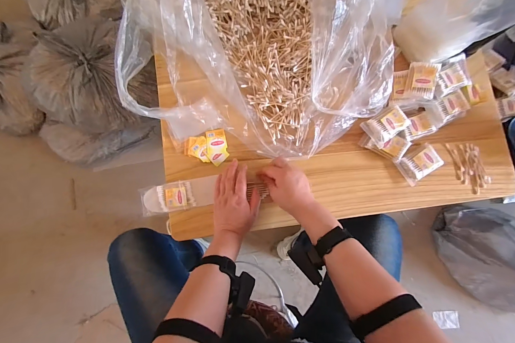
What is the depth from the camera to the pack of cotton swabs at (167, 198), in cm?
53.1
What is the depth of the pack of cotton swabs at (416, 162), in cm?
54.8
